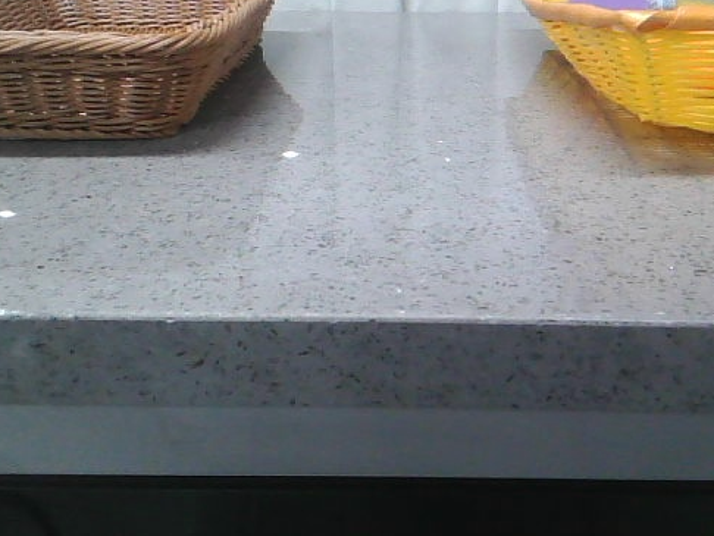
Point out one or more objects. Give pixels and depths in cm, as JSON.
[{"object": "brown wicker basket", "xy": [50, 47], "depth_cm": 35.9}]
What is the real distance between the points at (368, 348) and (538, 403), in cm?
6.5
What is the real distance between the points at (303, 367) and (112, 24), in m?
0.529
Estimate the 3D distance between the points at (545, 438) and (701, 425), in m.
0.062
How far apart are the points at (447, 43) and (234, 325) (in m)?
0.656
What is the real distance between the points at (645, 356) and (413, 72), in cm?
68.7
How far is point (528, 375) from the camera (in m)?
0.257
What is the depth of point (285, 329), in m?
0.252
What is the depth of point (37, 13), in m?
0.627
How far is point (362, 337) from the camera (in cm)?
25.3
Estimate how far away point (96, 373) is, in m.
0.261
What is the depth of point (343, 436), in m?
0.295
